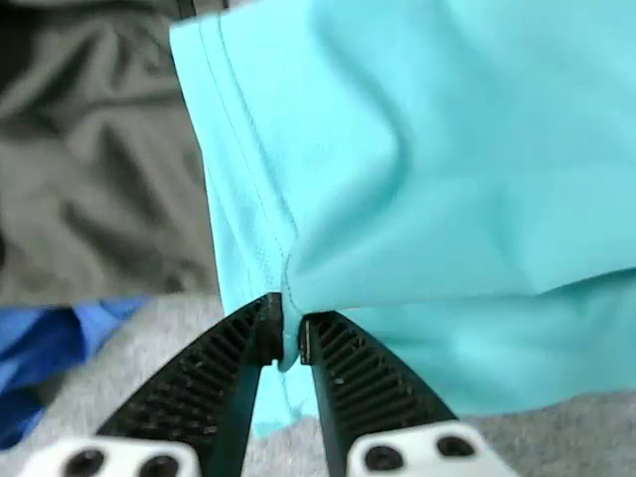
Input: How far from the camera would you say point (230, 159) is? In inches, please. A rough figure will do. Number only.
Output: 6
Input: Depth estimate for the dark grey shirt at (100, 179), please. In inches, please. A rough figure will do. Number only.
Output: 6
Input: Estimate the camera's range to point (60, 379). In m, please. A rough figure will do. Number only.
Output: 0.19
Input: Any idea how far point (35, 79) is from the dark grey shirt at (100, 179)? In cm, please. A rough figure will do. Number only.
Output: 4
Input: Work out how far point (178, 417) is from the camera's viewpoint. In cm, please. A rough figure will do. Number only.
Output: 8
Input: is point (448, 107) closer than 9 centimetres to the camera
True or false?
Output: False.
